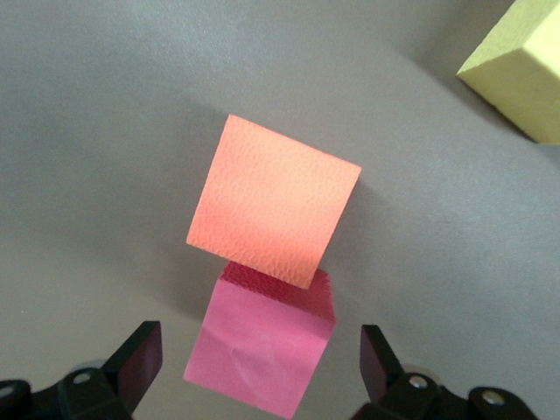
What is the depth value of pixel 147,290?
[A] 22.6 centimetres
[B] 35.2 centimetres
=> [A]
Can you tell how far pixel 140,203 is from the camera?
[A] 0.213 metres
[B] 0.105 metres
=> [A]
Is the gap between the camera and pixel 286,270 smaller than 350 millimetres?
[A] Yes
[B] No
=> [A]
